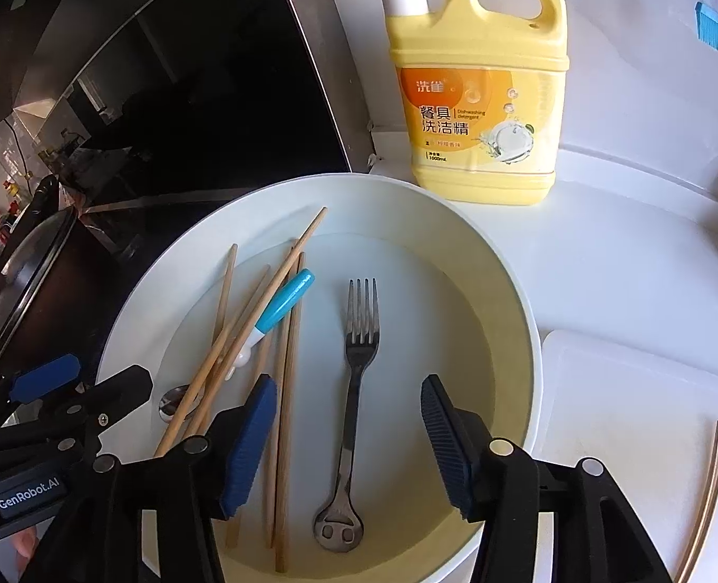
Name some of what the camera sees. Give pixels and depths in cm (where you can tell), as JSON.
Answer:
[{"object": "blue handle", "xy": [289, 298], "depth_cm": 21.9}, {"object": "wide white bowl", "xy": [516, 319], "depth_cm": 14.6}, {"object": "white board", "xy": [653, 424]}, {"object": "yellow dish-soap bottle", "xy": [484, 103], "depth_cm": 20.0}, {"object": "steel fork", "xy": [360, 361], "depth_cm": 20.2}]

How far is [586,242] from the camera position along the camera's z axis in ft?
0.79

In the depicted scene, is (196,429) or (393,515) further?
(196,429)

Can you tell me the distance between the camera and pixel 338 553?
0.14 m

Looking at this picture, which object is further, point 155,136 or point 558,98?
point 155,136

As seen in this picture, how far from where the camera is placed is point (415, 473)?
0.16 meters

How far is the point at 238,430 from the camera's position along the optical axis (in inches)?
3.16

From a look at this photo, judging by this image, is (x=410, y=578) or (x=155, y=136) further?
(x=155, y=136)

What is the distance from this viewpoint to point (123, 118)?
338 mm

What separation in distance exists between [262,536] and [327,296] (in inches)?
6.83

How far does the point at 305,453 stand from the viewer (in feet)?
0.58

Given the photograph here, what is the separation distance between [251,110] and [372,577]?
38.8 centimetres

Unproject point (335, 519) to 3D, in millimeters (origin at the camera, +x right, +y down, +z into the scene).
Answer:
(-12, 128, 149)

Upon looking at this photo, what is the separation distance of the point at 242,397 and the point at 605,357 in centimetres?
25.5

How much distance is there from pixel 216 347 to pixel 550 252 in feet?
0.90

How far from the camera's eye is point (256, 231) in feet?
0.88

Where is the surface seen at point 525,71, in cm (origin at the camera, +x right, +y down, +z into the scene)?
(11.8, -15.6, 16.7)

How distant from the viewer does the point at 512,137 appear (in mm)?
216
